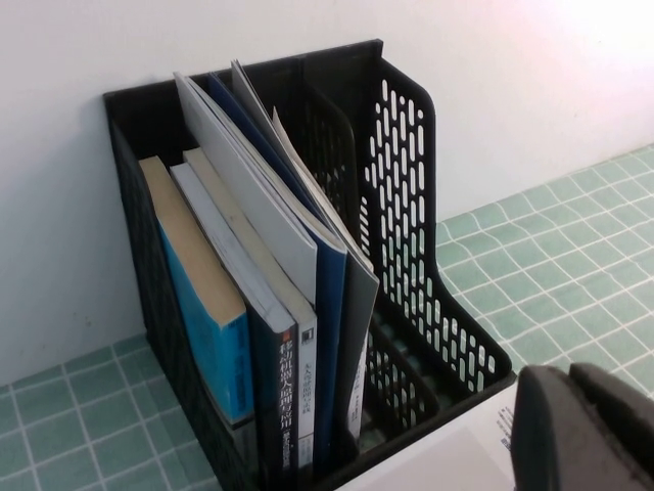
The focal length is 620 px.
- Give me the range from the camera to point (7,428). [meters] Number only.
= 0.573
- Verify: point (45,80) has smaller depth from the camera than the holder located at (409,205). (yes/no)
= Yes.
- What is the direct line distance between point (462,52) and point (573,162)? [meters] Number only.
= 0.361
